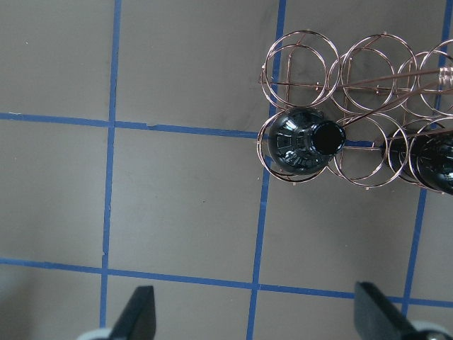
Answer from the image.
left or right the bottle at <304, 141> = right
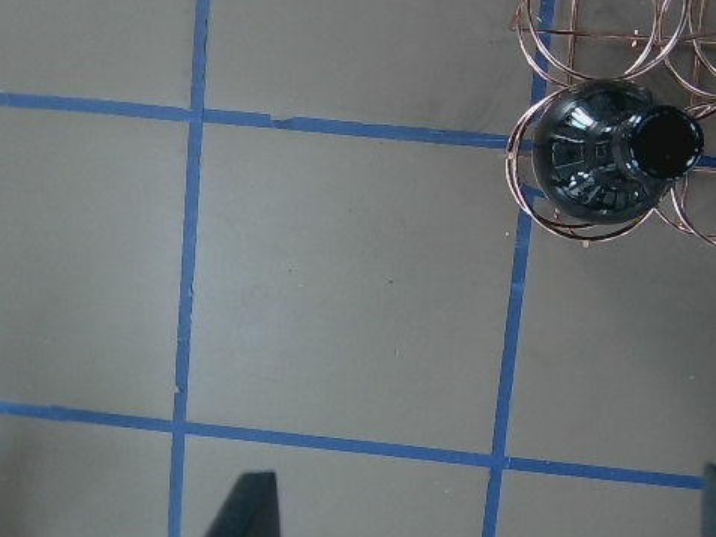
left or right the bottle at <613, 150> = right
